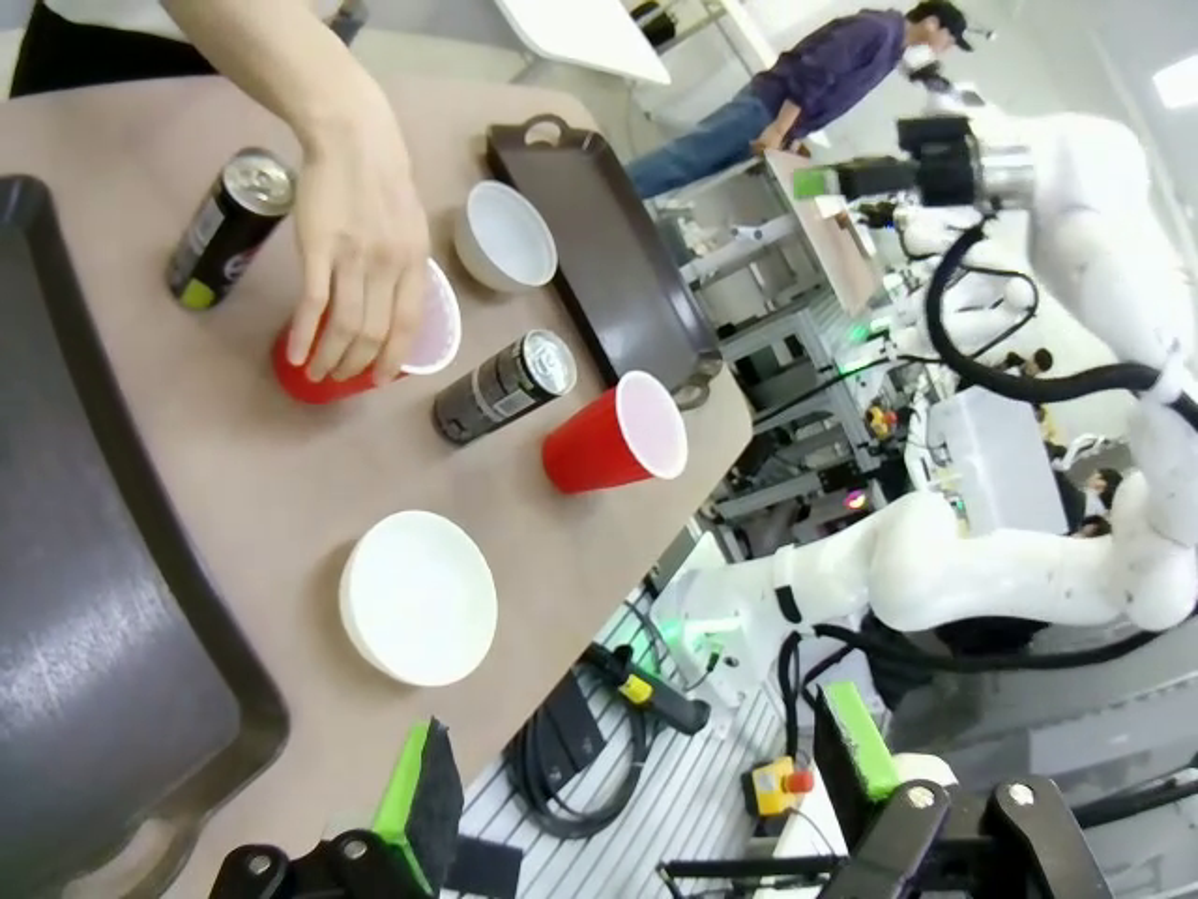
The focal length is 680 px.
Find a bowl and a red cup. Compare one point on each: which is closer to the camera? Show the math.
Bowl: at (521, 242), depth ≈ 65.9 cm
Red cup: at (626, 439), depth ≈ 54.1 cm
Compare the depths: 54.1 < 65.9
Closer: red cup
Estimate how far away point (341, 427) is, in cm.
46.1
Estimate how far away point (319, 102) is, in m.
0.316
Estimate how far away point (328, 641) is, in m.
0.401
